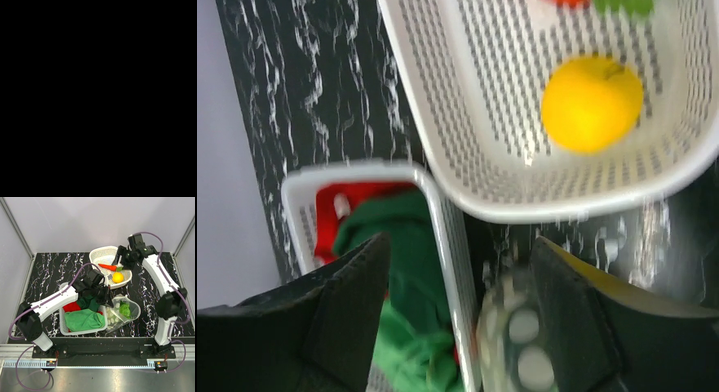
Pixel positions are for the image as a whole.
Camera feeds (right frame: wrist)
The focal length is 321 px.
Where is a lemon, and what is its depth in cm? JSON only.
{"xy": [593, 103], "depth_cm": 23.8}
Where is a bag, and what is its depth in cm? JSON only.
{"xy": [519, 344], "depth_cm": 27.8}
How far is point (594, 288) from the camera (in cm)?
8.4
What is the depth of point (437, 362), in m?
0.386
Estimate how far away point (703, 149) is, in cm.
20.4
